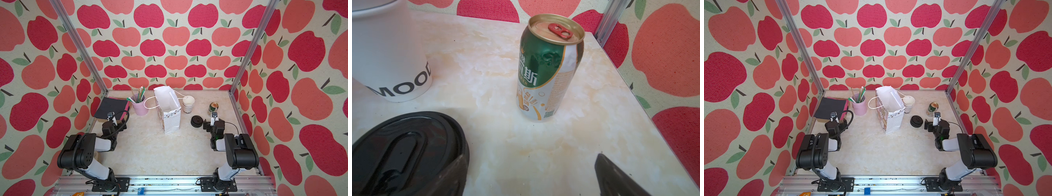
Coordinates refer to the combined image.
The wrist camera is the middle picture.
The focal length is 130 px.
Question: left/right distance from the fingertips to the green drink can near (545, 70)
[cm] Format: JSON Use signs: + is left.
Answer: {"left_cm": -1.6}

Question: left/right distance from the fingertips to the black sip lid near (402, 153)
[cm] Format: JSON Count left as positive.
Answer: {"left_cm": 10.4}

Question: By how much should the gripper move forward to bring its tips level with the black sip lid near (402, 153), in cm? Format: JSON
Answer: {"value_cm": 1.2}

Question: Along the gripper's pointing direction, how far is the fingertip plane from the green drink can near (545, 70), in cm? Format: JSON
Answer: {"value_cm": 5.2}

